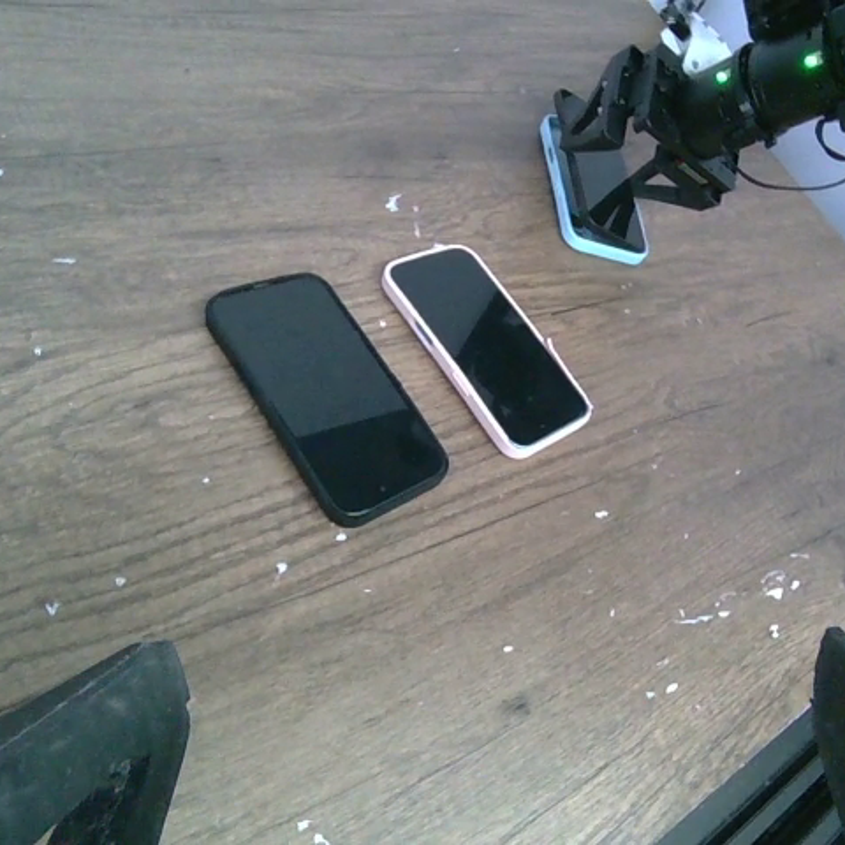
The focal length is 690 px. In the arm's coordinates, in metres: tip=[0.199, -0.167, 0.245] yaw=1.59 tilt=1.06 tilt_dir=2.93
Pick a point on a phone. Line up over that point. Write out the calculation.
Phone: pixel (360, 444)
Where the gripper would land: (278, 809)
Error right in the image ≈ 0.014 m
Error up in the image ≈ 0.170 m
Image right, in the arm's axes = (cos(yaw), sin(yaw)) = (cos(1.59), sin(1.59)) = (-0.019, 1.000)
Image up, in the arm's axes = (-sin(yaw), cos(yaw)) = (-1.000, -0.019)
Move = error right × image right + error up × image up = 0.014 × (-0.019, 1.000) + 0.170 × (-1.000, -0.019) = (-0.170, 0.011) m
Target = tip + move = (0.199, -0.167) + (-0.170, 0.011) = (0.029, -0.156) m
Length of the move = √((-0.170)² + 0.011²) = 0.170 m
Lined up before moving (within 0.02 m)? 0.170 ≥ 0.02, so no
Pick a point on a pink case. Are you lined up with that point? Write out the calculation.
Pink case: pixel (395, 294)
Where the gripper would land: (278, 809)
Error right in the image ≈ 0.024 m
Error up in the image ≈ 0.283 m
Image right, in the arm's axes = (cos(yaw), sin(yaw)) = (cos(1.59), sin(1.59)) = (-0.019, 1.000)
Image up, in the arm's axes = (-sin(yaw), cos(yaw)) = (-1.000, -0.019)
Move = error right × image right + error up × image up = 0.024 × (-0.019, 1.000) + 0.283 × (-1.000, -0.019) = (-0.283, 0.019) m
Target = tip + move = (0.199, -0.167) + (-0.283, 0.019) = (-0.084, -0.148) m
Length of the move = √((-0.283)² + 0.019²) = 0.284 m
Lined up (within 0.02 m)? 0.284 ≥ 0.02, so no
